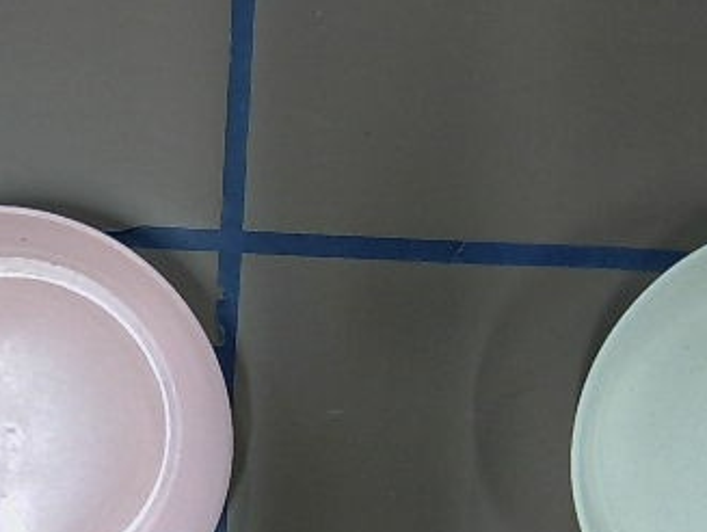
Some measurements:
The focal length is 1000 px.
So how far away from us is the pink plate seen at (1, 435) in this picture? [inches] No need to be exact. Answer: Estimated at 17 inches.
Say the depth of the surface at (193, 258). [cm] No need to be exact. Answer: The depth is 45 centimeters.
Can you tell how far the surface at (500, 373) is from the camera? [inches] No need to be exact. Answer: Roughly 18 inches from the viewpoint.
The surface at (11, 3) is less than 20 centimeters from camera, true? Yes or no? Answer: No
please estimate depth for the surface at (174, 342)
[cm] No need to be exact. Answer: The surface at (174, 342) sits about 44 centimeters away.
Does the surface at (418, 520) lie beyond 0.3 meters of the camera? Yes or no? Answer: Yes
